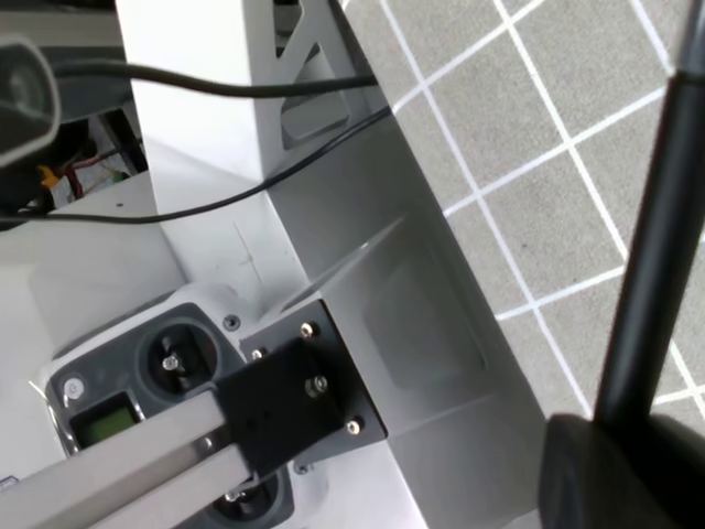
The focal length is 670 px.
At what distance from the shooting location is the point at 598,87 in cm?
27.4

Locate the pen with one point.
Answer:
[661,244]

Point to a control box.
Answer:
(166, 376)

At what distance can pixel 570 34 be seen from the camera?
0.276m
